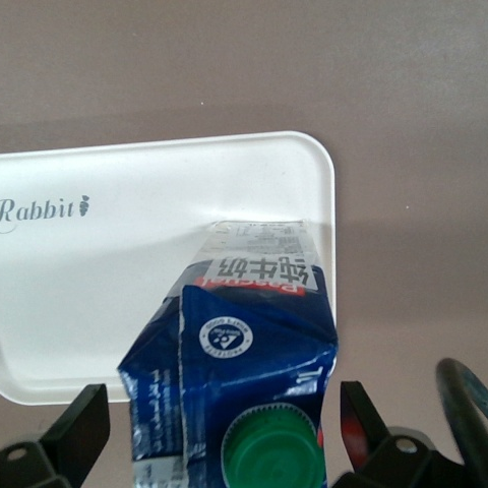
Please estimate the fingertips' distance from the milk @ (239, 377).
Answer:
Measured at the fingertips, my distance to the milk @ (239, 377) is 2.1 inches.
